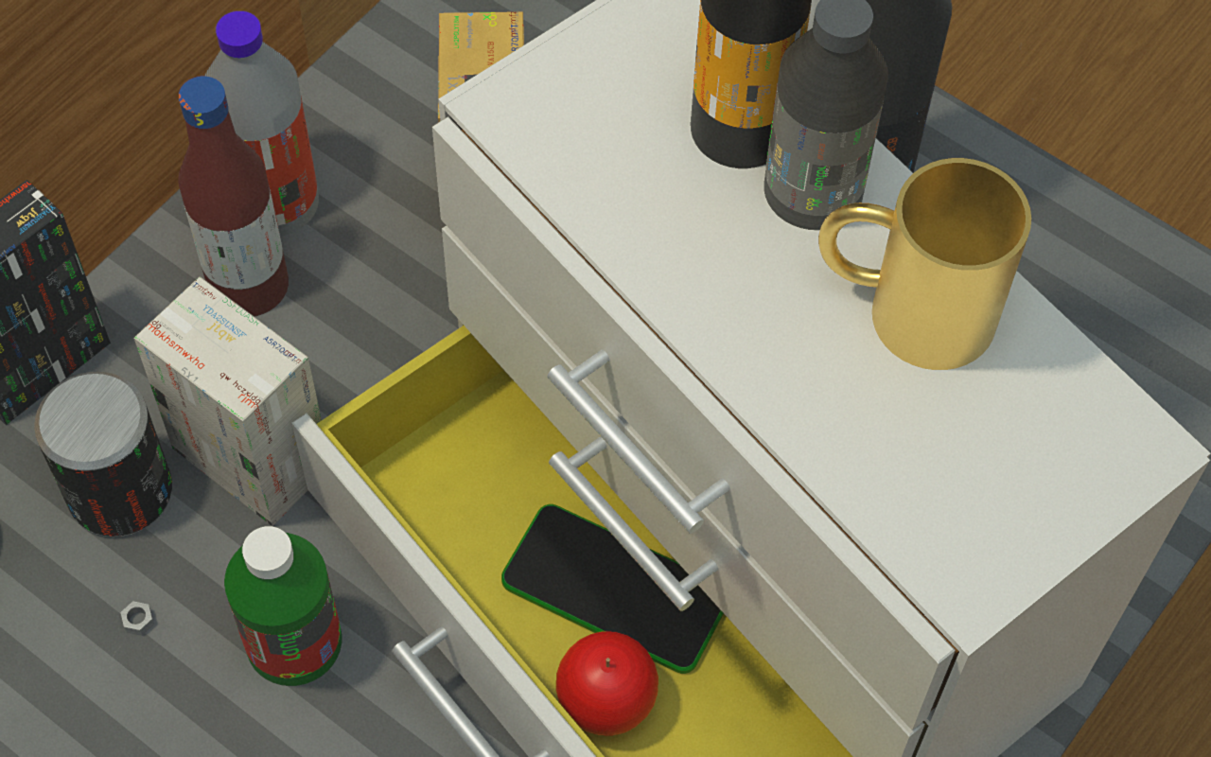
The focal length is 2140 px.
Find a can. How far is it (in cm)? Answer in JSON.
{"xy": [104, 453], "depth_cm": 139.5}
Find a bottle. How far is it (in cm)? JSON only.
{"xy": [229, 203], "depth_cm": 145.2}
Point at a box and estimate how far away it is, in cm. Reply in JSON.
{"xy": [230, 396], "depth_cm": 136.5}
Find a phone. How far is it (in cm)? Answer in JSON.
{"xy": [607, 588], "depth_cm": 145.5}
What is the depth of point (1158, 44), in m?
2.546
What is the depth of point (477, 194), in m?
1.268
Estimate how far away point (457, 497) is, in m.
1.496
